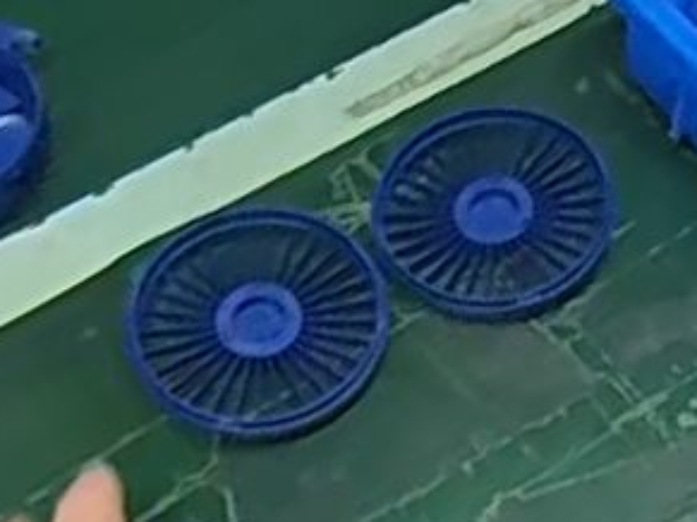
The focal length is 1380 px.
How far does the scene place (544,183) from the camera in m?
0.506

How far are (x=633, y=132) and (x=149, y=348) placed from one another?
204mm

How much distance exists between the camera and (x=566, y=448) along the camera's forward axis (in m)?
0.462

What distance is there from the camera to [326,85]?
1.870 feet

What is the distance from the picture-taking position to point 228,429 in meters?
0.464

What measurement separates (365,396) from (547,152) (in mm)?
116

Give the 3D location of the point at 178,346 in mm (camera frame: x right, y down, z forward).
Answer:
(-57, 29, 483)

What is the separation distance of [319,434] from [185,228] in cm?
9.7

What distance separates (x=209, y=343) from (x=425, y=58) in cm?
16.2

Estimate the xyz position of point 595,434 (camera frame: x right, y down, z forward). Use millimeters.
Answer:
(84, 59, 464)

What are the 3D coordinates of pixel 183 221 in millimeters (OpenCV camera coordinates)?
(-61, -15, 526)

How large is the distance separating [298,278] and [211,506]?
86mm

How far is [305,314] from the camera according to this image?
489 millimetres

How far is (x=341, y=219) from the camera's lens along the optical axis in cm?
52.0

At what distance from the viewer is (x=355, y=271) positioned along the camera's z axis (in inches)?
19.49

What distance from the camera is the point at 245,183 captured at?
0.532 metres

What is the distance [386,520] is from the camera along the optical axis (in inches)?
17.86

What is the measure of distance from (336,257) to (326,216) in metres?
0.023
